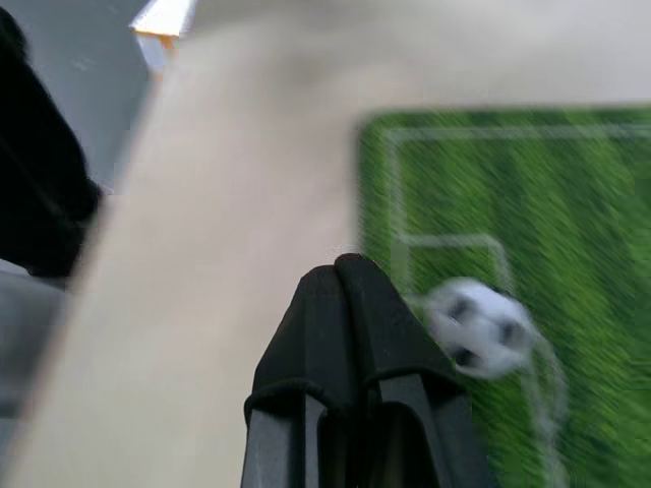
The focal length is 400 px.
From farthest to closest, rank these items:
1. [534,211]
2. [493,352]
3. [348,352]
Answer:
[534,211]
[493,352]
[348,352]

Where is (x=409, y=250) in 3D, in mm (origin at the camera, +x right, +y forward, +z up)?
(28, 124, -2)

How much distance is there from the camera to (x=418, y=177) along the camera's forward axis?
5.42 inches

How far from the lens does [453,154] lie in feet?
0.466

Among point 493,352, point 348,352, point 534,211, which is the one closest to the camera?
point 348,352

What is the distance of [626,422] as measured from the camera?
10.1 centimetres

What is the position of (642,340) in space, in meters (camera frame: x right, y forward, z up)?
(0.090, 0.111, -0.027)

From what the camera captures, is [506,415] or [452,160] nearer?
[506,415]

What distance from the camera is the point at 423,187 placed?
13.5 cm

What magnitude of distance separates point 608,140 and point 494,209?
2.16 inches

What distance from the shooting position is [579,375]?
107mm

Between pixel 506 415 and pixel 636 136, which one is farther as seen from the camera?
pixel 636 136

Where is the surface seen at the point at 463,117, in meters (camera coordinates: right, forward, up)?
(0.054, 0.151, 0.048)

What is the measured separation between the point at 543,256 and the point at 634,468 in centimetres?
5.7

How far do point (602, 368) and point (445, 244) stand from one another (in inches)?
2.11

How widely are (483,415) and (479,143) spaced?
92 mm

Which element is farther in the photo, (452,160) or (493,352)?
(452,160)

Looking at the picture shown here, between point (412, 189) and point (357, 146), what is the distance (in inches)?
1.06

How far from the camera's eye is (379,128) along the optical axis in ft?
0.493

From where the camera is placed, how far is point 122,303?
0.402ft

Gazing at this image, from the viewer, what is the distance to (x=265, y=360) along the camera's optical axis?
0.217 ft

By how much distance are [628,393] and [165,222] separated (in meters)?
0.146

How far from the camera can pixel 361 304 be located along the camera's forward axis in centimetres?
7.0
